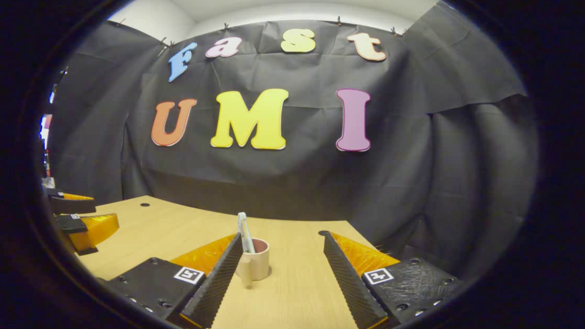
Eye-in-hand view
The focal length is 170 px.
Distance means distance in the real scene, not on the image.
Operator: How far from pixel (395,114) is pixel (188,118)?
Robot: About 40.4 inches.
Operator: Is pixel (237,280) more in the foreground than pixel (187,63)? (Y/N)
Robot: Y.
Operator: Length of the straight line joining pixel (187,63) and pixel (158,198)?
Robot: About 40.2 inches.
Operator: How far away does pixel (188,118) sit from the point where this was shot?
Robot: About 29.4 inches.
